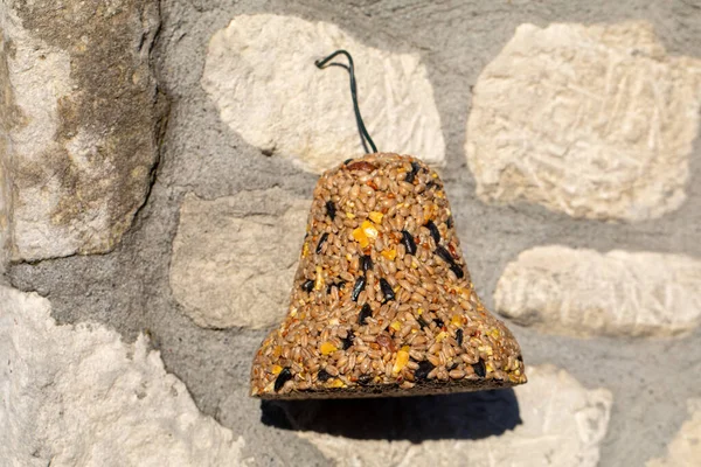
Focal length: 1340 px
Longest visible extent of the seed bell (centimetres)? Use a full sentence. In real life, the seed bell is about 13.6 cm long.
Among the black wire hanger and the limestone block near (314, 96), which one is larger lengthwise? Use a full sentence. Of the two objects, the black wire hanger and the limestone block near (314, 96), the larger is the limestone block.
